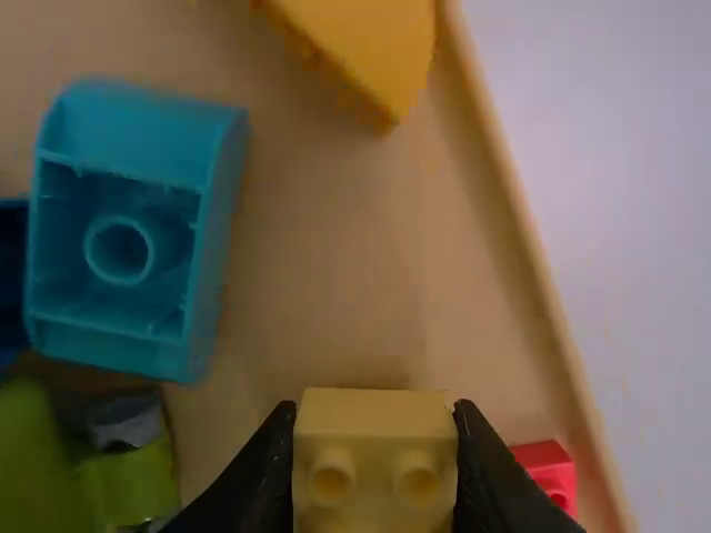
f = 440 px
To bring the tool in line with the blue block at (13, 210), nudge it left.
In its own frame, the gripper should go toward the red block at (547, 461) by 4.6 centimeters right and 2.0 centimeters down.
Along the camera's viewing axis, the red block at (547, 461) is 11.1 centimeters out.
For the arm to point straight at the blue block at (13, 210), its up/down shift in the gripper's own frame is 4.6 centimeters up.
